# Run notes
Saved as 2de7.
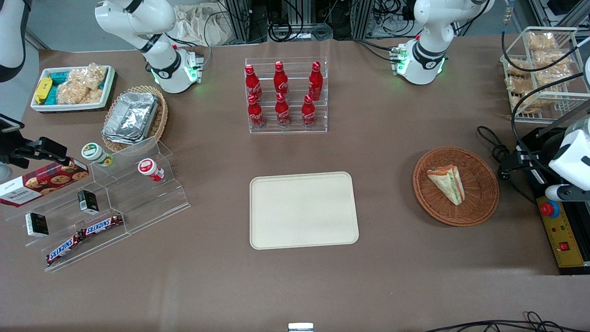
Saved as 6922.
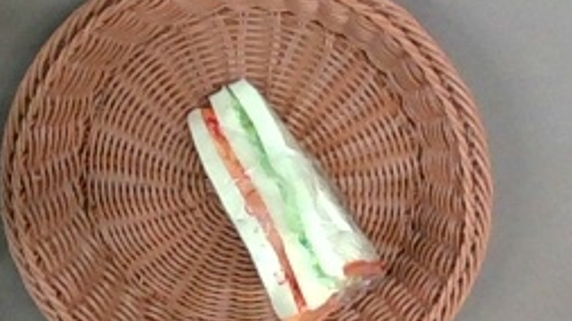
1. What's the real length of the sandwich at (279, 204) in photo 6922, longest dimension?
14.1 cm
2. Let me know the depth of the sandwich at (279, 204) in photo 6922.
51.8 cm
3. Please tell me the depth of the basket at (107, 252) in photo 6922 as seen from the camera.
56.6 cm
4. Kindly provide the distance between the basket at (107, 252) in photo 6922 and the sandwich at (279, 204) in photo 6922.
12.6 cm
